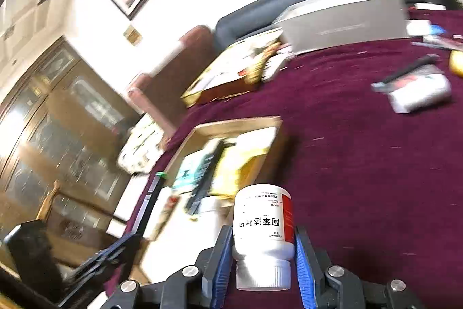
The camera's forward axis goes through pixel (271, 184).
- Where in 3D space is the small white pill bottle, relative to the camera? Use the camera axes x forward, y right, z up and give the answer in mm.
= (101, 1, -24)
